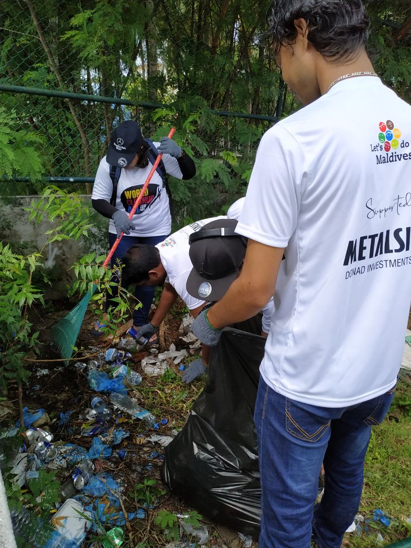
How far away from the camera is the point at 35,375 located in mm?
2811

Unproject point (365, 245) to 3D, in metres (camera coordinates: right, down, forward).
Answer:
(0.41, -0.07, 1.01)

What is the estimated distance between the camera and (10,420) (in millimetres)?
2180

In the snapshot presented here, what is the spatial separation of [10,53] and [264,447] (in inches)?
167

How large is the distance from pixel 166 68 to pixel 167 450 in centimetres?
352

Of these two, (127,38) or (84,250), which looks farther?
(84,250)

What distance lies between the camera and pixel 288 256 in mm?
1054

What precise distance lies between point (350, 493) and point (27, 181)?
333cm

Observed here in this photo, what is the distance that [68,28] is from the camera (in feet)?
12.0

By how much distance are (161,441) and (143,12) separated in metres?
3.41

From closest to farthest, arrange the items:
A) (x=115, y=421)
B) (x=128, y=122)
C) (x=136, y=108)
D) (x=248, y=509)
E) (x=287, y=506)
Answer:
(x=287, y=506)
(x=248, y=509)
(x=115, y=421)
(x=128, y=122)
(x=136, y=108)

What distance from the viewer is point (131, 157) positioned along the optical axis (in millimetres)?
2986

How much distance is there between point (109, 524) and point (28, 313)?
2277mm

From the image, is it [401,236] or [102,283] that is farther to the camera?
[102,283]

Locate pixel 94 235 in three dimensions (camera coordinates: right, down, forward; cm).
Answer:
(-108, -38, 386)

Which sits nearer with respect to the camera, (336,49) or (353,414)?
(336,49)

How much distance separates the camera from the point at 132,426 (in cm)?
248

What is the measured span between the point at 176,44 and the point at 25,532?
4.09m

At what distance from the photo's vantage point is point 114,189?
317 centimetres

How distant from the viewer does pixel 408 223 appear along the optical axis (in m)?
1.08

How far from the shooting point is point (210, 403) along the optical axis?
1.91 meters

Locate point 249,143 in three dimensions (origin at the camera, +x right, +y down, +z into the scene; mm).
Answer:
(476, -1428, 4324)

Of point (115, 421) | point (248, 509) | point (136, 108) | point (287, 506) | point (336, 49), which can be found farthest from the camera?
point (136, 108)
